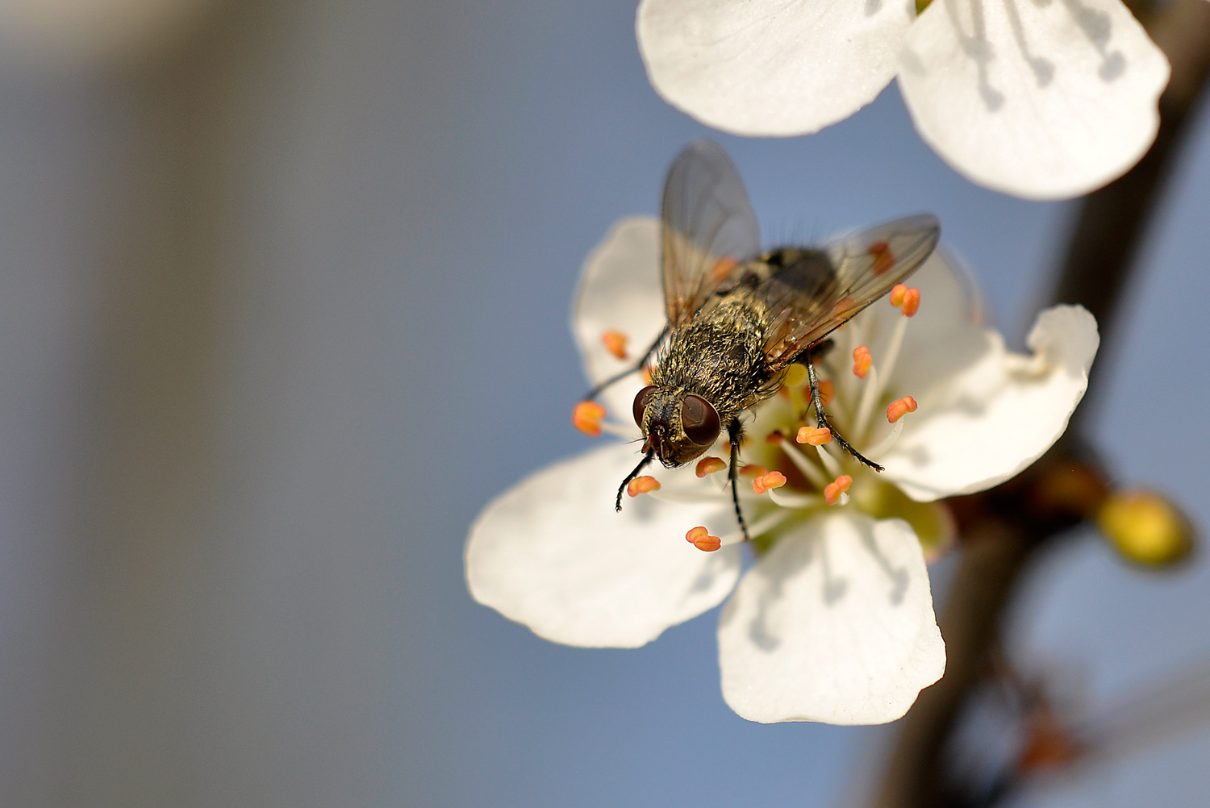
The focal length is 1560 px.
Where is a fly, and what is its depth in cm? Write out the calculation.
Location: (748, 311)
Opposite edges: (617, 507), (907, 217)
Apparent size = √((907 − 617)² + (507 − 217)²) = 410 px
Real size ≈ 1.3 cm
Distance = focal length × real size / apparent size = 1560 × 1.3 / 410 = 4.9 cm
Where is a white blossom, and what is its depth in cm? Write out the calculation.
Location: (805, 547)
Opposite edges: (481, 600), (1086, 382)
Apparent size = √((1086 − 481)² + (600 − 382)²) = 643 px
Real size ≈ 2.0 cm
Distance = focal length × real size / apparent size = 1560 × 2.0 / 643 = 4.9 cm
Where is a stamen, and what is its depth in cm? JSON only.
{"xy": [886, 368], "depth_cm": 4.9}
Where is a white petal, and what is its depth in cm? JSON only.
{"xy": [597, 556], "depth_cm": 5.1}
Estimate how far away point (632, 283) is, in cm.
5.3
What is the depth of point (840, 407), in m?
0.052
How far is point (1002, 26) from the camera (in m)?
0.043
